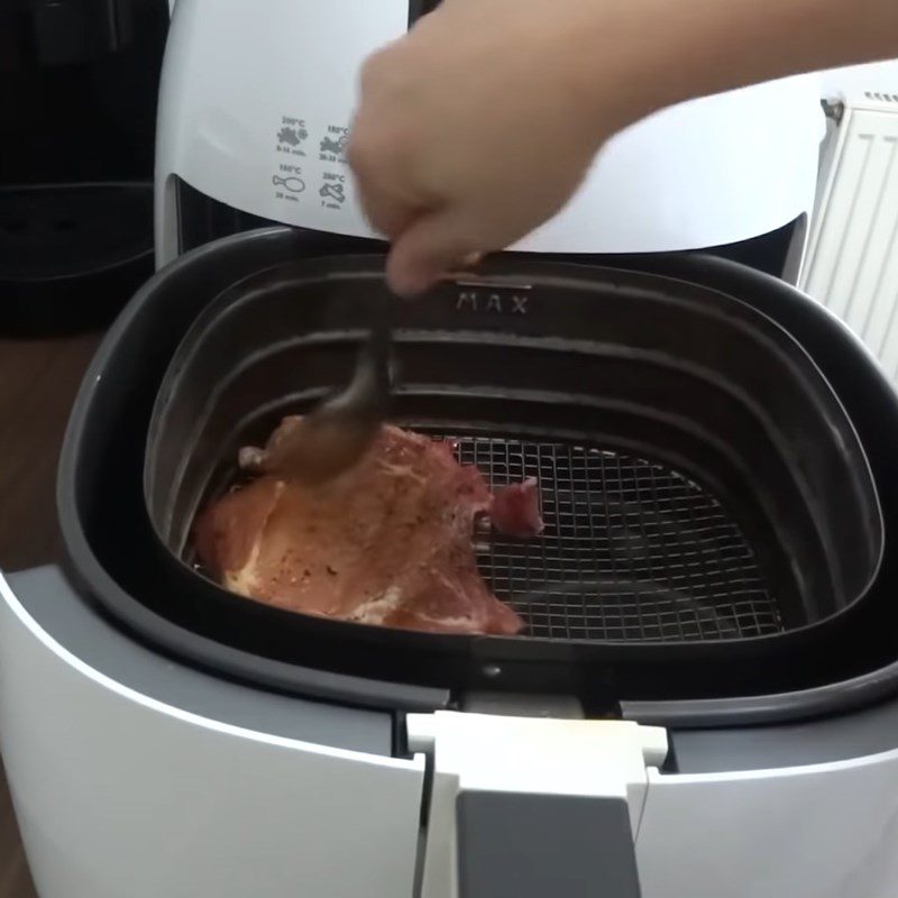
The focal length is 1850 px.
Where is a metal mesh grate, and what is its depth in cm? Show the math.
Pixel: (621, 549)
Opposite edges: (459, 459), (780, 621)
Size in pixels = √((780 − 459)² + (621 − 459)²) = 360 px
Real size ≈ 11.2 cm
Depth = focal length × real size ÷ size in pixels = 1850 × 11.2 ÷ 360 = 57.6 cm
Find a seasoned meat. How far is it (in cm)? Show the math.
Pixel: (362, 542)
Opposite edges: (195, 529), (472, 549)
Size in pixels = √((472 − 195)² + (549 − 529)²) = 278 px
Real size ≈ 8.3 cm
Depth = focal length × real size ÷ size in pixels = 1850 × 8.3 ÷ 278 = 55.2 cm
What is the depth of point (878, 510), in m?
0.512
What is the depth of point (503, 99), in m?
0.398
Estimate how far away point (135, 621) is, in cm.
45.7
